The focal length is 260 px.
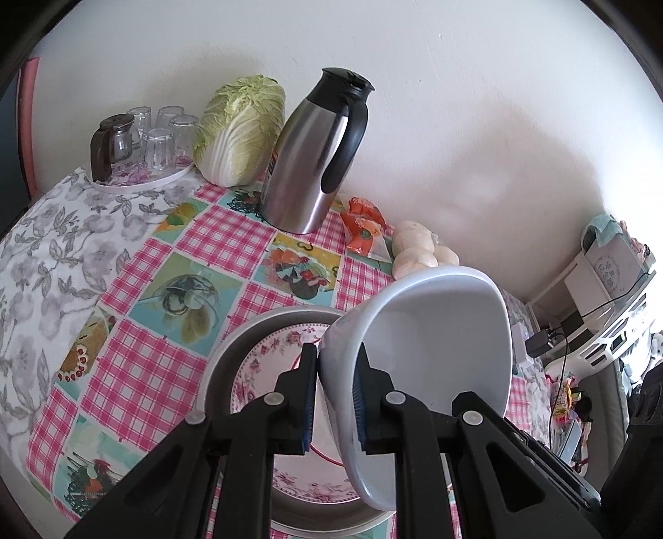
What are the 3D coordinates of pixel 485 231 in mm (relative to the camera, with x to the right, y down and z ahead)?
(413, -142, 576)

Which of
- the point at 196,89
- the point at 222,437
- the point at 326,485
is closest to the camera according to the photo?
the point at 222,437

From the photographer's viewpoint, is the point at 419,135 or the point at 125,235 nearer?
the point at 125,235

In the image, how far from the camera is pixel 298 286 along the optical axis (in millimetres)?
355

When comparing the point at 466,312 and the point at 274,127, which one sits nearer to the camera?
the point at 466,312

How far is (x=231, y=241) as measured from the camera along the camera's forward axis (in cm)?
35.2

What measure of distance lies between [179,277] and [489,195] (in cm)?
65.5

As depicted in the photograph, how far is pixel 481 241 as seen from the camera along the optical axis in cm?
59.9

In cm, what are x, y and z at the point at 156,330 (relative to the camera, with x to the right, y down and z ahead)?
(-19.6, 5.1, 23.6)

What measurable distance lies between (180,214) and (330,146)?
253 millimetres

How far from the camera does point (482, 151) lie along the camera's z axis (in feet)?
1.417

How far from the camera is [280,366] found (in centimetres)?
24.2

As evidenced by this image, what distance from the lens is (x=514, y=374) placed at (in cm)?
43.2

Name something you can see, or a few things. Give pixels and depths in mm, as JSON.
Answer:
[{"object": "large white bowl", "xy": [434, 352], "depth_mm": 149}, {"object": "floral plate", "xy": [273, 352], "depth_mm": 237}, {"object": "grey metal dish", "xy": [223, 357], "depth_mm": 201}]

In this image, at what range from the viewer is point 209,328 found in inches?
10.53

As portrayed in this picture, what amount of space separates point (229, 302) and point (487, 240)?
2.108 ft

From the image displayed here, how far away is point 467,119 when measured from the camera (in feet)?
1.282

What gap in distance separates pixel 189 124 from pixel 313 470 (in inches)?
22.56
